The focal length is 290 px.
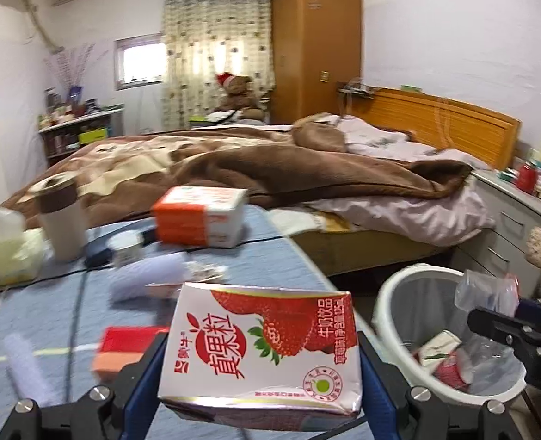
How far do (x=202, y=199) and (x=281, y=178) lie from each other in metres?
0.42

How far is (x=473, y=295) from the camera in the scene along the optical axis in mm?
154

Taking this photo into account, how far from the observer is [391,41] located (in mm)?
1636

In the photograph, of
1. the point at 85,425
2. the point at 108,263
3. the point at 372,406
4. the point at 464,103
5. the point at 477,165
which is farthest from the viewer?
the point at 464,103

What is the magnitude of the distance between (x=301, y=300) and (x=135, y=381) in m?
0.07

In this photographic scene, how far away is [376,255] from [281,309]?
2.623 ft

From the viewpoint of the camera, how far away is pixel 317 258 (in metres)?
0.79

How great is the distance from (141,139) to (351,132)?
1267mm

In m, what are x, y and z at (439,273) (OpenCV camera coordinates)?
(0.260, 0.073, 0.377)

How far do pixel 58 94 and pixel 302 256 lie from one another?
2.88 m

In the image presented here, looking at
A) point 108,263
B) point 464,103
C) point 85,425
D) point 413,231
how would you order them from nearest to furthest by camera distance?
point 85,425, point 108,263, point 413,231, point 464,103

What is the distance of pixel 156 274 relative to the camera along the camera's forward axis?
299 millimetres

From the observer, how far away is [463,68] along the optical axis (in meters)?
1.15

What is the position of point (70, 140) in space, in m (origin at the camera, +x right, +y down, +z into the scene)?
(-1.746, -0.779, 2.014)

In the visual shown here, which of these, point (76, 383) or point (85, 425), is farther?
point (76, 383)

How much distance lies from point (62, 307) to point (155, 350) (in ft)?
1.02

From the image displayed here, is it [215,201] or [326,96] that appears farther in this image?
[326,96]

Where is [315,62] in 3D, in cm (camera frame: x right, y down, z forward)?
(34.8, -122.3, 193.3)

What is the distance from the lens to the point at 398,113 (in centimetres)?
161.4

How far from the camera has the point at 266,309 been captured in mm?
102

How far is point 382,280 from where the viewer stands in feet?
3.77

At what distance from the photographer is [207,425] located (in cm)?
18.2

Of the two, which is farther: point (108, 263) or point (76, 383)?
point (108, 263)
